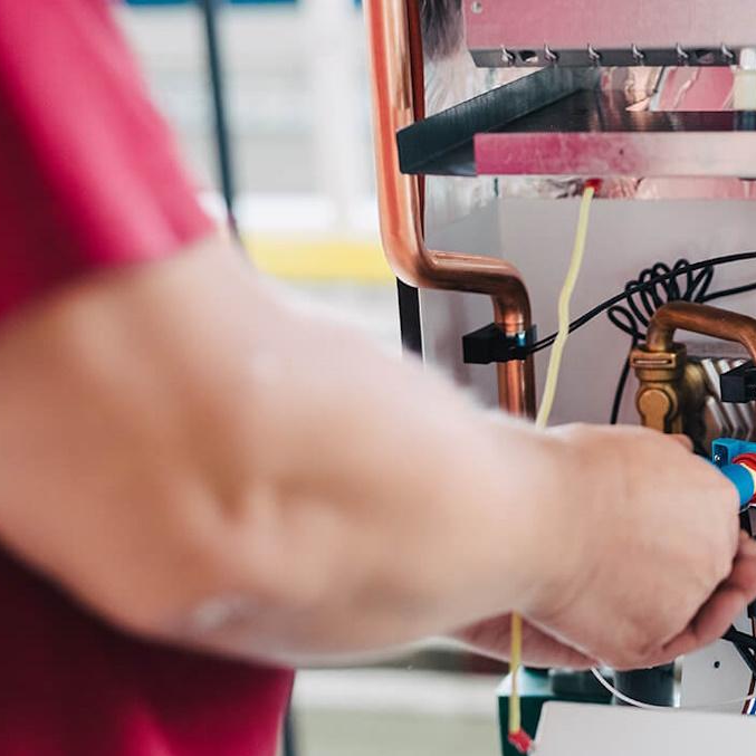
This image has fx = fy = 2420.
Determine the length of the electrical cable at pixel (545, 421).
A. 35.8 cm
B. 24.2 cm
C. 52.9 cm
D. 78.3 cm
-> B
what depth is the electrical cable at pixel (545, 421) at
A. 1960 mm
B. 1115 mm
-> B
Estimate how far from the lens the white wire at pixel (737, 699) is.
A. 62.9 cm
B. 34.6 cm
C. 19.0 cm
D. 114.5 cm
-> D
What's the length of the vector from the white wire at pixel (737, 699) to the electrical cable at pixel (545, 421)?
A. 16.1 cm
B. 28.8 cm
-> A
